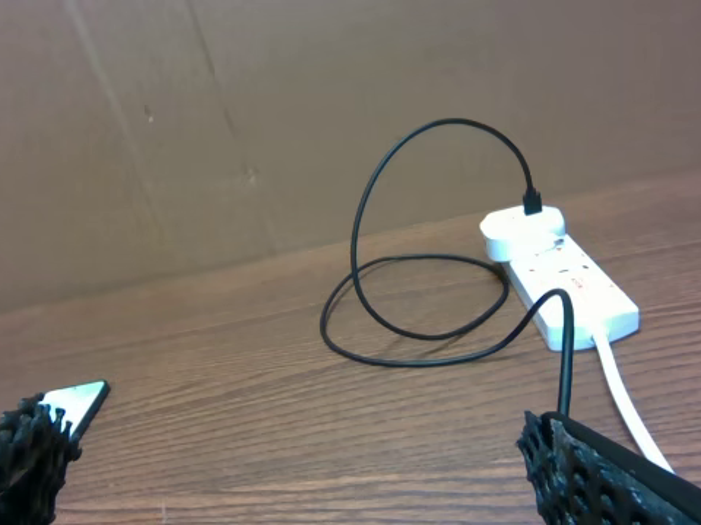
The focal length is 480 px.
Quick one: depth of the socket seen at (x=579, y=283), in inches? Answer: Roughly 15.7 inches.
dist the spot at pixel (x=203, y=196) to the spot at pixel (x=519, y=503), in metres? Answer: Roughly 0.510 metres in a straight line.
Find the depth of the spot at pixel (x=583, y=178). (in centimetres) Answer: Looks like 60.5 centimetres.
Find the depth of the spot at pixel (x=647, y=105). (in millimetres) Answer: The spot at pixel (x=647, y=105) sits about 567 millimetres away.
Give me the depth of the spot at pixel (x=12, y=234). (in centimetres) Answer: It's about 67.0 centimetres away.
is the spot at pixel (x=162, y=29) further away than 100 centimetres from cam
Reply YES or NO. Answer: NO
